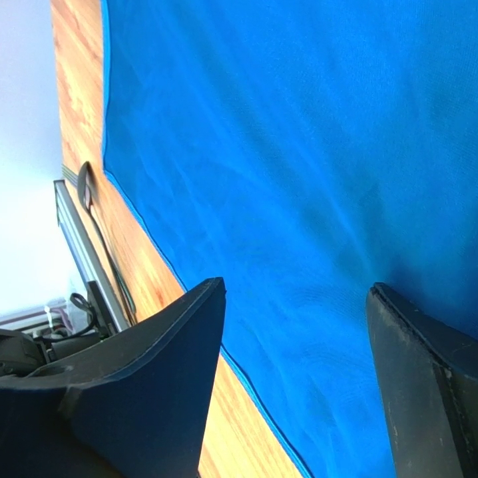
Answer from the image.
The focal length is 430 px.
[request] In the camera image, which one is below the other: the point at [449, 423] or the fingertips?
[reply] the point at [449, 423]
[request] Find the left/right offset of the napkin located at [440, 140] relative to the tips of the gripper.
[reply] 1.6 in to the right
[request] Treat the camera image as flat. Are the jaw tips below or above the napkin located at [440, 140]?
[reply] below
